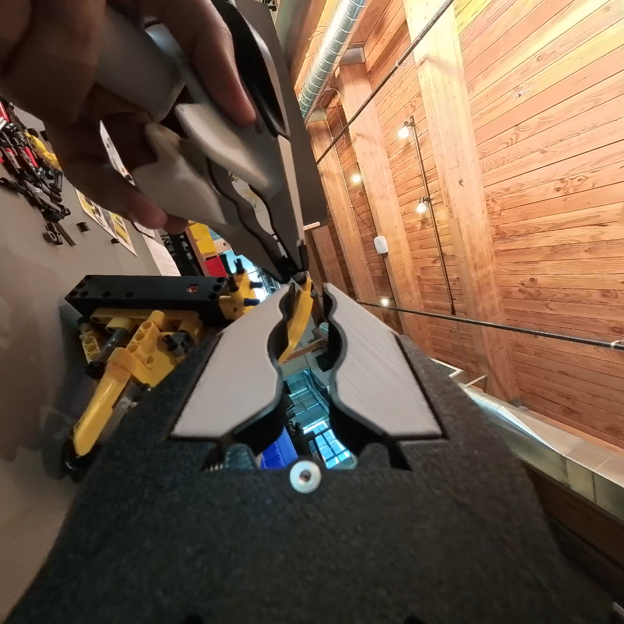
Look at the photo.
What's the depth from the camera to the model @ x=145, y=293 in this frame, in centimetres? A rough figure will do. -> 17 centimetres.
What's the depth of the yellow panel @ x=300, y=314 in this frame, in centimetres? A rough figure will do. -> 14 centimetres.
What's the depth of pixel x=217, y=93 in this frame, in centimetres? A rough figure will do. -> 11 centimetres.
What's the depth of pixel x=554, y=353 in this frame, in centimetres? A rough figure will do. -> 256 centimetres.
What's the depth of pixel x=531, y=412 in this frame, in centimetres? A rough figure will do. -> 301 centimetres.
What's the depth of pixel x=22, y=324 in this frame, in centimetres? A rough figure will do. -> 14 centimetres.
